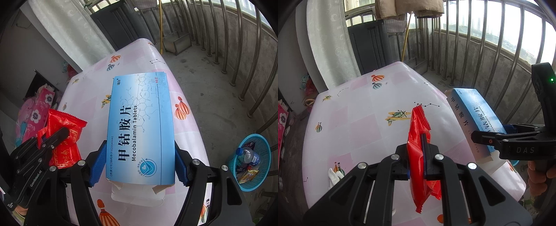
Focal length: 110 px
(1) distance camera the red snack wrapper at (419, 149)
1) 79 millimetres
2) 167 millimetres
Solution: 1
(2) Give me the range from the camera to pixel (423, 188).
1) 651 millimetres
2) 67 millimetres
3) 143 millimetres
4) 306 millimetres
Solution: 2
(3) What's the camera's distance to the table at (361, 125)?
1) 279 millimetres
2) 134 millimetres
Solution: 1
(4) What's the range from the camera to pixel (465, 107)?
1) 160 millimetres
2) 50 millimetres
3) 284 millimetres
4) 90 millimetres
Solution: 1
